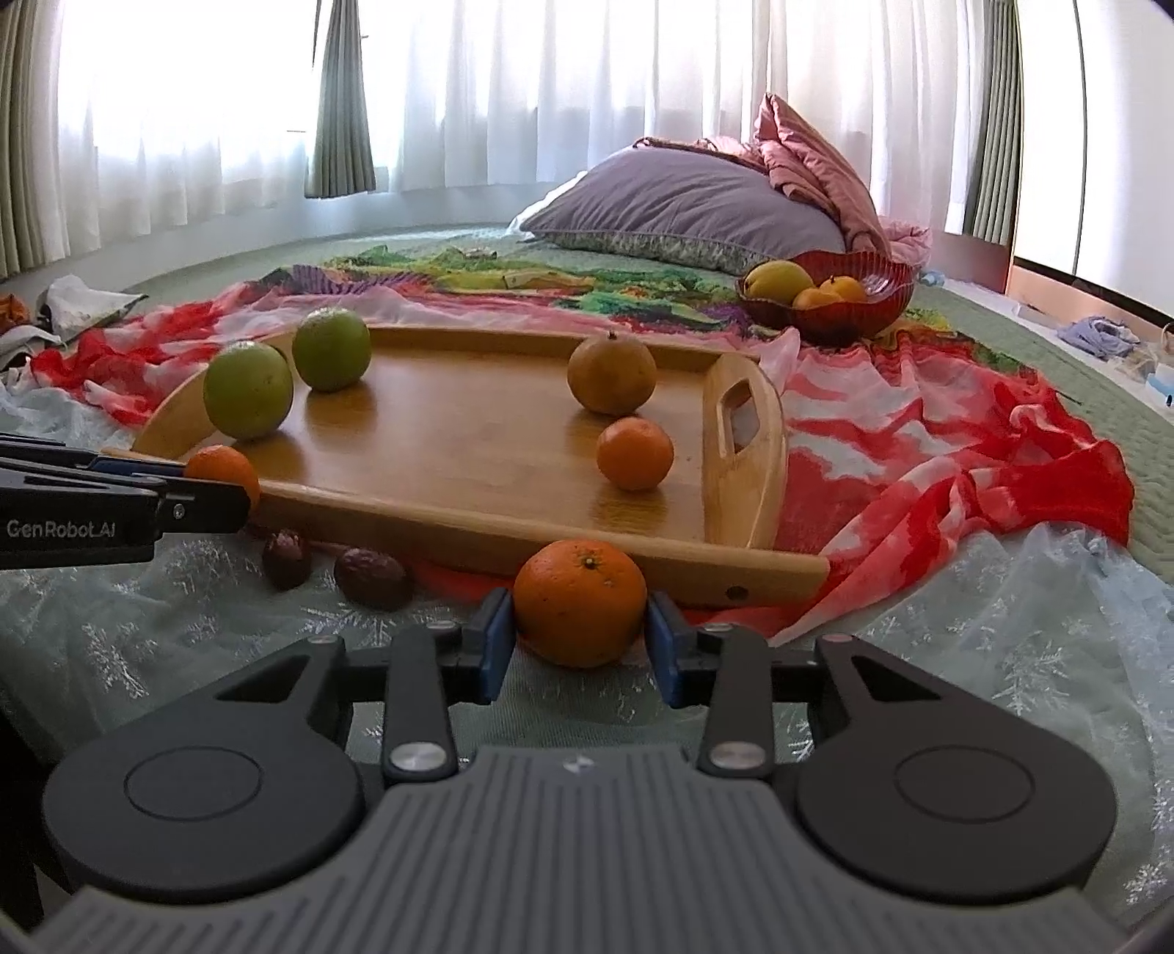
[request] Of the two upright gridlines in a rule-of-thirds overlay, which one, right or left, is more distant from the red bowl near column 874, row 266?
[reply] left
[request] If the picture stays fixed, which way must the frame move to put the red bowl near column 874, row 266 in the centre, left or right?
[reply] right
